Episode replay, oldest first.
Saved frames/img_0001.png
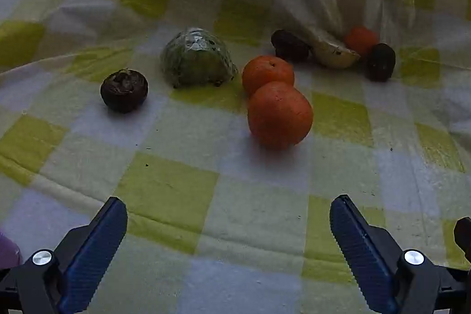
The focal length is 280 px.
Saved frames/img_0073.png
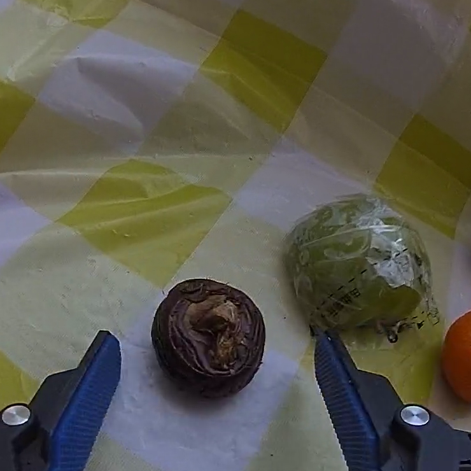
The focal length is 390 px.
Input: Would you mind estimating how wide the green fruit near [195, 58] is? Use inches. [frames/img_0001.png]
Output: The green fruit near [195, 58] is roughly 2.3 inches across.
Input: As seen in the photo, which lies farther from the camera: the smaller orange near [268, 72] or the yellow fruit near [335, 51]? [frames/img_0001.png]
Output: For the smaller orange near [268, 72] versus the yellow fruit near [335, 51], the deeper object is the yellow fruit.
